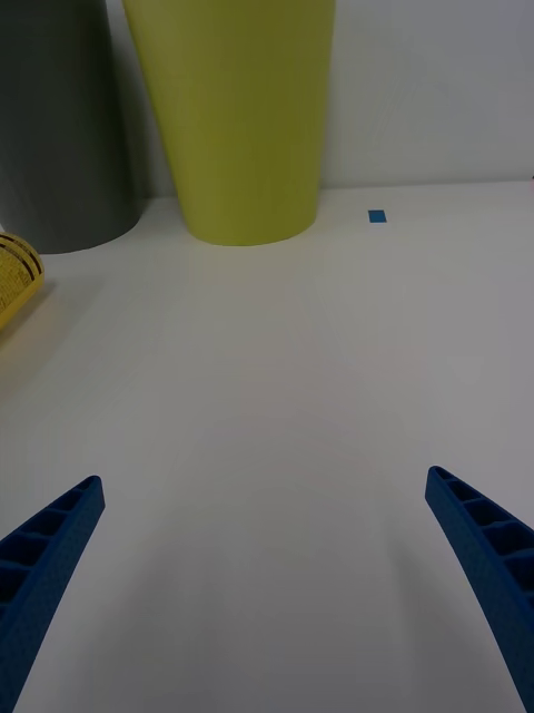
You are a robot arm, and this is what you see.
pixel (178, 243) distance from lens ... 495 mm
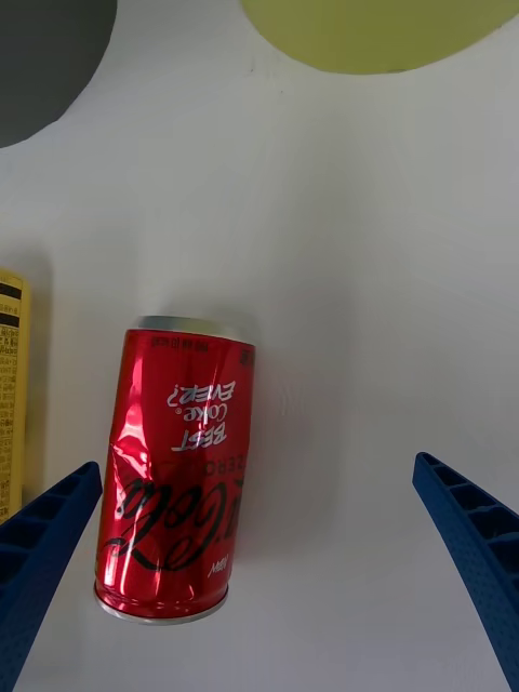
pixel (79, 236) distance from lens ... 224 mm
